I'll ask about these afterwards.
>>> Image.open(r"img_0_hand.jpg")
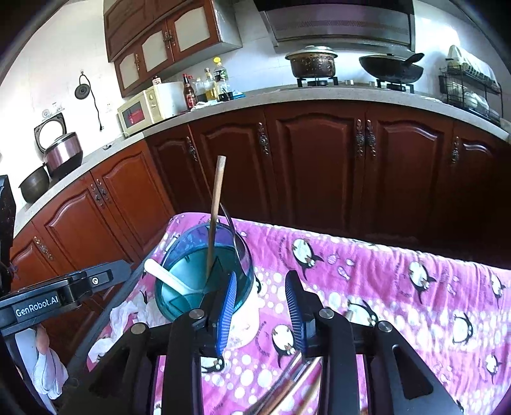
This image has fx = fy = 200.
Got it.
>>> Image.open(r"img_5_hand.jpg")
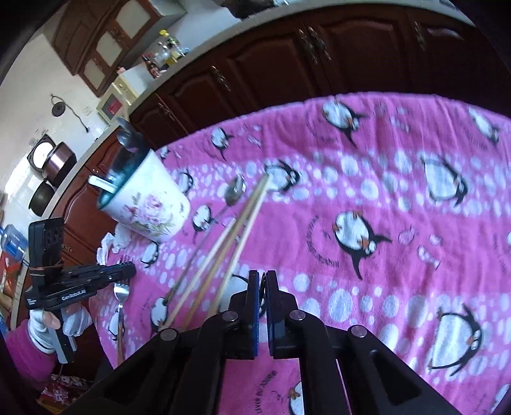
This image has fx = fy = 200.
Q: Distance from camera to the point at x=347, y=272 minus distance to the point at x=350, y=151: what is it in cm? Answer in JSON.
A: {"value_cm": -4.9}
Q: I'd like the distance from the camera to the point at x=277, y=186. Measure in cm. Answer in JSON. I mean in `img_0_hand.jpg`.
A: {"value_cm": 92.1}
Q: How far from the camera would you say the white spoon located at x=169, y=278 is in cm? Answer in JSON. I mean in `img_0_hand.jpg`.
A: {"value_cm": 21.2}
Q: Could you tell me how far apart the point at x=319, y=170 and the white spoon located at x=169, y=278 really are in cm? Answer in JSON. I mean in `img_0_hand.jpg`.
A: {"value_cm": 74.7}
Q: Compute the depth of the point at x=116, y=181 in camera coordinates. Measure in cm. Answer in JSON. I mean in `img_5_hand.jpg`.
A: {"value_cm": 26.5}
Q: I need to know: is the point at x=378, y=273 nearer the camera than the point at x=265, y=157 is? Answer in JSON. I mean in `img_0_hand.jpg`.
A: {"value": true}
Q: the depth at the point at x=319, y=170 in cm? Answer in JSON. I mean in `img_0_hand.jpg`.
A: {"value_cm": 78.9}
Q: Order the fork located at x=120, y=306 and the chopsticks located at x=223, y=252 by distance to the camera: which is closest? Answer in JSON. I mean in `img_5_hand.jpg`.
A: {"value": "chopsticks"}
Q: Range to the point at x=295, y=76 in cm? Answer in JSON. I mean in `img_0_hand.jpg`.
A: {"value_cm": 74.0}
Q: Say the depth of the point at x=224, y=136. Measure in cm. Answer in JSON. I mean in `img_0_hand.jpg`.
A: {"value_cm": 84.2}
